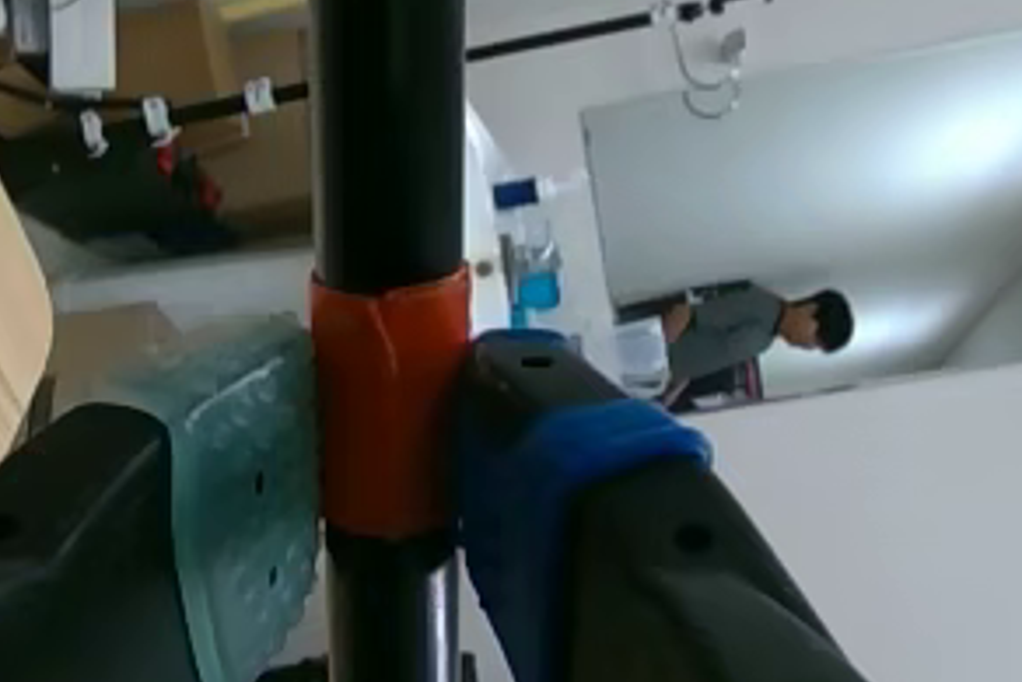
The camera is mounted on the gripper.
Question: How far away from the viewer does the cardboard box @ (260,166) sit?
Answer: 246cm

